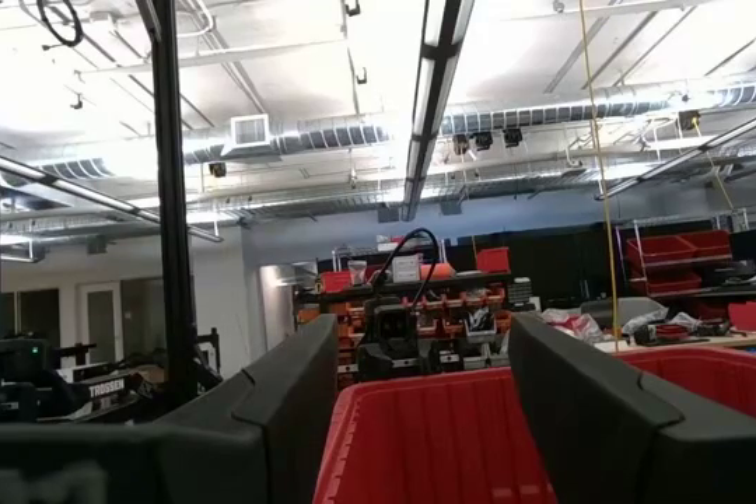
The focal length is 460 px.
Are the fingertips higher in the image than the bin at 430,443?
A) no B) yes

B)

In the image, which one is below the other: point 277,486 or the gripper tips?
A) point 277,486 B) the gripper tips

A)

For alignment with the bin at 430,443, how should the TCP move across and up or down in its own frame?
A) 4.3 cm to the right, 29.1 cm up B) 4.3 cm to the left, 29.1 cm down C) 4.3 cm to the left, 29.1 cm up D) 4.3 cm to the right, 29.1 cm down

D)

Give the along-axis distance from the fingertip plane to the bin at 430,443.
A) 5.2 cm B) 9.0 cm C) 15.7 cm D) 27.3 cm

D)

